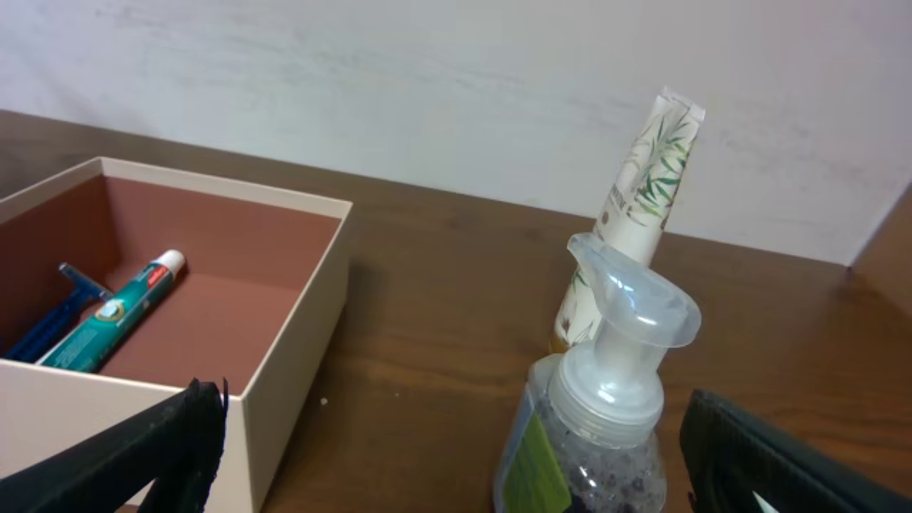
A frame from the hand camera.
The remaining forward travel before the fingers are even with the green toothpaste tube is 0.164 metres.
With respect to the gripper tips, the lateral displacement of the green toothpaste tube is 0.224 metres left.
